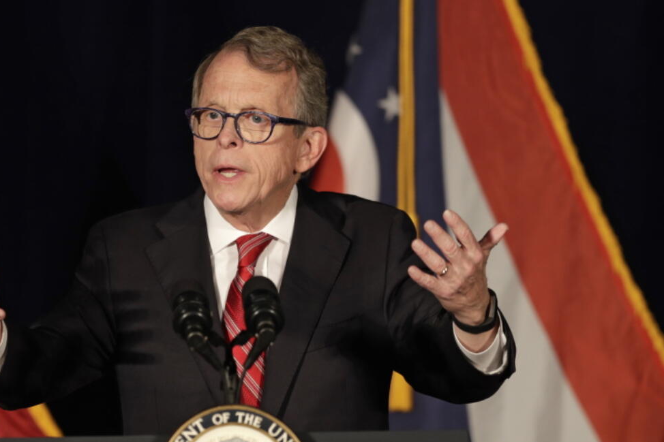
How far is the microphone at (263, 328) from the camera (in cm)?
1014.0
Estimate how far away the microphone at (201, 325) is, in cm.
1014.6
